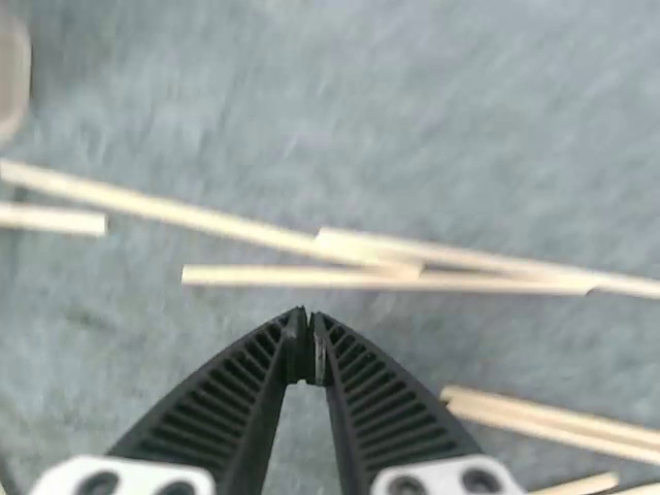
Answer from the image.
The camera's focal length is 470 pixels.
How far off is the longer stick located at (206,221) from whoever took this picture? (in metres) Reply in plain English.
Roughly 0.228 meters from the viewpoint.
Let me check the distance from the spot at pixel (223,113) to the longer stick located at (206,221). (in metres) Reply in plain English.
approx 0.067 meters
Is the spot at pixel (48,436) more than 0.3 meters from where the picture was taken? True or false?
False
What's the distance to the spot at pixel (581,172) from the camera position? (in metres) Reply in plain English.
Roughly 0.268 meters.
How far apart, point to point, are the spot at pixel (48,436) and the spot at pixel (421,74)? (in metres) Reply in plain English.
It comes to 0.265 meters.
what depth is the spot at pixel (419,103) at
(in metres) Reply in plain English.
The spot at pixel (419,103) sits about 0.276 meters away.
